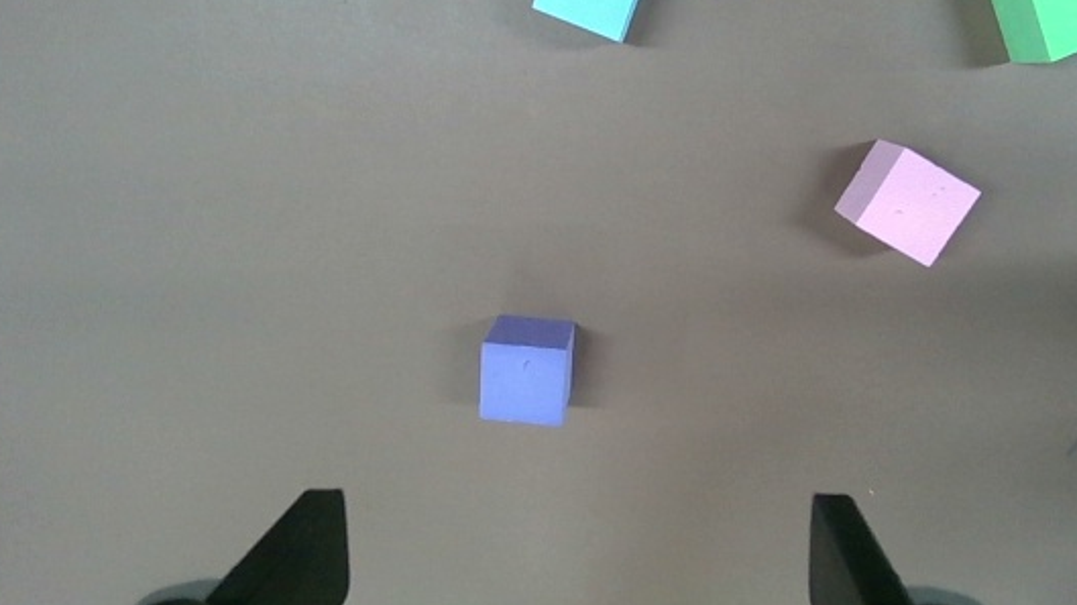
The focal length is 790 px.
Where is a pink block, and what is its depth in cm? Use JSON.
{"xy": [902, 200], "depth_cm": 51.9}
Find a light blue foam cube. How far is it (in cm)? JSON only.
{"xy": [528, 349], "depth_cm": 55.9}
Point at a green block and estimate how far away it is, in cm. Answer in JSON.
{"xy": [1065, 3], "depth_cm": 48.9}
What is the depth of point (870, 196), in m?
0.528
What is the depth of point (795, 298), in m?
0.603
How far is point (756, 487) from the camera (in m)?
0.639
